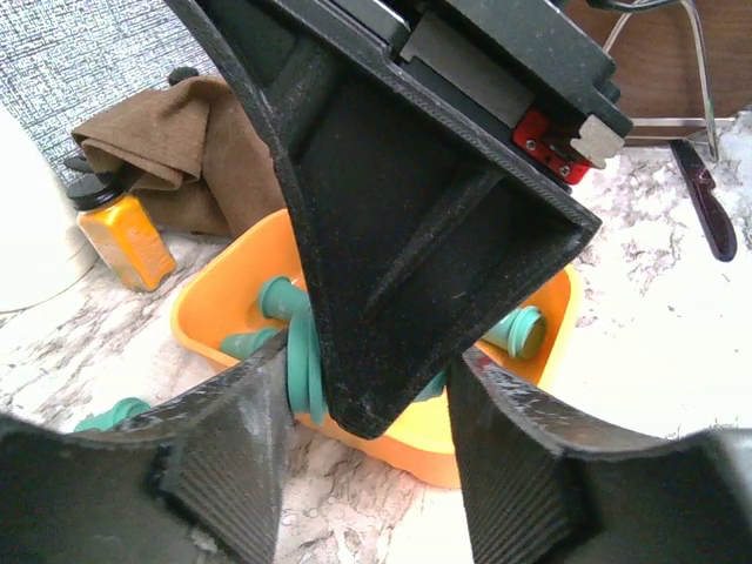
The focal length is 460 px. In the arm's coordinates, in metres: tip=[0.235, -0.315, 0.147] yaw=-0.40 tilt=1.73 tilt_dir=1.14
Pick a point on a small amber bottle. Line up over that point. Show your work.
Small amber bottle: pixel (113, 220)
Spot straight below the gripper: (408, 521)
Offset right in the image ≈ -0.226 m
Offset up in the image ≈ 0.224 m
Image right, in the arm's axes = (cos(yaw), sin(yaw)) = (cos(-0.40), sin(-0.40)) = (0.921, -0.389)
Image up, in the arm's axes = (-sin(yaw), cos(yaw)) = (0.389, 0.921)
Move = offset right · image right + offset up · image up = -0.226 · (0.921, -0.389) + 0.224 · (0.389, 0.921) = (-0.121, 0.294) m
Goal = tip + move = (0.235, -0.315) + (-0.121, 0.294) = (0.114, -0.021) m
Distance to move = √((-0.121)² + 0.294²) = 0.318 m
Lined up before the move (within 0.02 m)? 0.318 ≥ 0.02, so no
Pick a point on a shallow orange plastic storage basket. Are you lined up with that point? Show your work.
Shallow orange plastic storage basket: pixel (215, 308)
Spot straight below the gripper: (408, 521)
Offset right in the image ≈ -0.129 m
Offset up in the image ≈ 0.142 m
Image right, in the arm's axes = (cos(yaw), sin(yaw)) = (cos(-0.40), sin(-0.40)) = (0.921, -0.389)
Image up, in the arm's axes = (-sin(yaw), cos(yaw)) = (0.389, 0.921)
Move = offset right · image right + offset up · image up = -0.129 · (0.921, -0.389) + 0.142 · (0.389, 0.921) = (-0.064, 0.181) m
Goal = tip + move = (0.235, -0.315) + (-0.064, 0.181) = (0.171, -0.134) m
Distance to move = √((-0.064)² + 0.181²) = 0.192 m
Lined up (within 0.02 m)? 0.192 ≥ 0.02, so no
